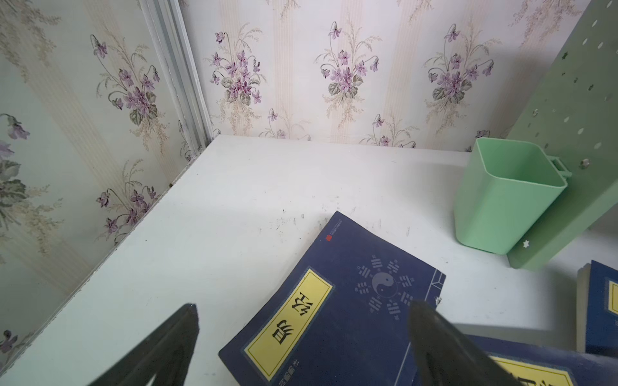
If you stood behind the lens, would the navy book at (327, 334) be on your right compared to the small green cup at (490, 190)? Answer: no
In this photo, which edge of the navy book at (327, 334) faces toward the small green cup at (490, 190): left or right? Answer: right
